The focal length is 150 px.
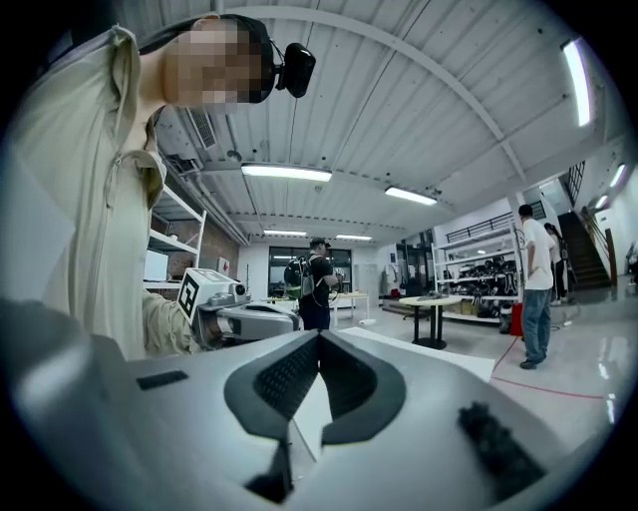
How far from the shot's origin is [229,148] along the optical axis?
5.253ft

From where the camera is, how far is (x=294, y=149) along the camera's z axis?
1.77 m

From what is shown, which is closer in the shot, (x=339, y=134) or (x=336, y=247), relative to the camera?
(x=339, y=134)

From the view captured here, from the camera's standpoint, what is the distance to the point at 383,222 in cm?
418.0

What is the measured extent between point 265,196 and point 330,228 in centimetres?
198.8

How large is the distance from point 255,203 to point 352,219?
2.53 metres

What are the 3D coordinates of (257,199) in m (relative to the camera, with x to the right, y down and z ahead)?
(-1.334, -1.243, 2.939)

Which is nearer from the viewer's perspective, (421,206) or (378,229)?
(421,206)

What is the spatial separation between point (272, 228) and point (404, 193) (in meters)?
3.47

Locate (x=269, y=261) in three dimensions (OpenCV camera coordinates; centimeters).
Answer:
(-162.0, 14.9, 464.9)

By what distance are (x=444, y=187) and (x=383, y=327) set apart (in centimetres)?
327.8

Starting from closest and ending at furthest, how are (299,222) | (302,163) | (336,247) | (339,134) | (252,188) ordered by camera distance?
1. (339,134)
2. (302,163)
3. (252,188)
4. (299,222)
5. (336,247)

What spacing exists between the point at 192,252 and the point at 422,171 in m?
3.57

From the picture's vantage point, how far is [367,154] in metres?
1.85

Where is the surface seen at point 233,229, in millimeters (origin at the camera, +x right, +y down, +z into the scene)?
(-2208, -724, 3482)

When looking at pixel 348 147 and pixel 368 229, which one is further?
pixel 368 229

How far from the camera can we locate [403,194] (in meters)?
2.18

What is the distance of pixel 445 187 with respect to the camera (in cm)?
234.7

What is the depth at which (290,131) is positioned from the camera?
1.48m

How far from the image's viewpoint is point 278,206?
3304 millimetres

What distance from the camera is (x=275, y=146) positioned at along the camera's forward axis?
169.3cm

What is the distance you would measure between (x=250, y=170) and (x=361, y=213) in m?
2.82

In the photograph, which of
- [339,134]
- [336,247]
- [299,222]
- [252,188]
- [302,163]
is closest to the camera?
[339,134]
